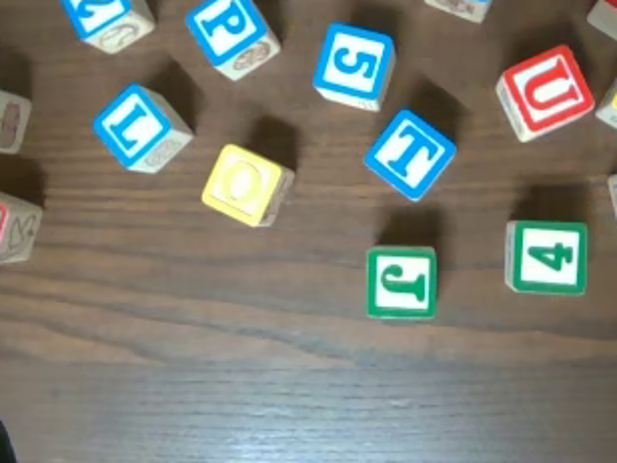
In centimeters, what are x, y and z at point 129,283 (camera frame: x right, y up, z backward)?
(-9.3, -2.7, -34.1)

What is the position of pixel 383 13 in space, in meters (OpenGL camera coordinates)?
(0.037, 0.107, -0.315)

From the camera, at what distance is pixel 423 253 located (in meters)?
0.284

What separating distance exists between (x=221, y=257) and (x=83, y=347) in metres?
0.090

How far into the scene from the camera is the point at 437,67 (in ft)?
1.020

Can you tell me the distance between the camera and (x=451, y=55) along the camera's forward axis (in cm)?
31.0

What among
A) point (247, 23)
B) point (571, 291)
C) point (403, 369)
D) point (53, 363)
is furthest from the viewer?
point (53, 363)

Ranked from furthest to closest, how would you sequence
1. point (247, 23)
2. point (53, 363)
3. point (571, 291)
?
1. point (53, 363)
2. point (247, 23)
3. point (571, 291)

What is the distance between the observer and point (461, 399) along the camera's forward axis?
312 millimetres

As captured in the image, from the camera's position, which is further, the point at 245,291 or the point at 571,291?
the point at 245,291

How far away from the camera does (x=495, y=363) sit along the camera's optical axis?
308mm

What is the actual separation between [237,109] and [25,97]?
0.119 meters

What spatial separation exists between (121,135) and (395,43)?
139 mm

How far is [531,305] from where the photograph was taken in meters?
0.305

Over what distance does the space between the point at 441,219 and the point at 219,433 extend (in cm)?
15.5

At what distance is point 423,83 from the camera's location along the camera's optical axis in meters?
0.312

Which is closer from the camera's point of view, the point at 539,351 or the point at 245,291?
the point at 539,351

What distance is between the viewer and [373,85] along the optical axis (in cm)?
28.6

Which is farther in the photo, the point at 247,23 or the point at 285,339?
the point at 285,339

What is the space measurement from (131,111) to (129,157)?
0.022 metres

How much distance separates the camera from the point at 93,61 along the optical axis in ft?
1.122

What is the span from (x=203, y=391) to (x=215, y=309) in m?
0.042

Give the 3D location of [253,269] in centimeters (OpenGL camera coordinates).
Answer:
(-2.7, -1.9, -32.8)
